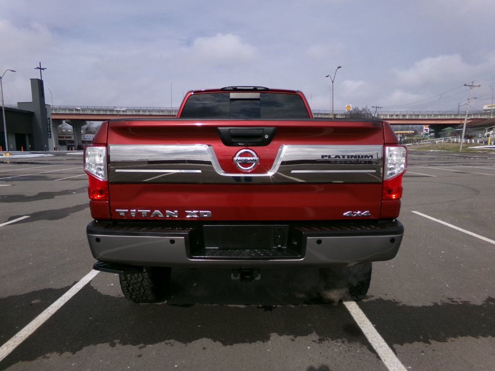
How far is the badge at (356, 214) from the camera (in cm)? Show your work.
Opposite edges: (342, 214), (370, 213)
Physical size ≈ 17.1 cm
Size in pixels = √((370 − 342)² + (214 − 213)²) = 28 px
Focal length ≈ 340 px
Depth = focal length × physical size / size in pixels = 340 × 17.1 / 28 = 207.6 cm
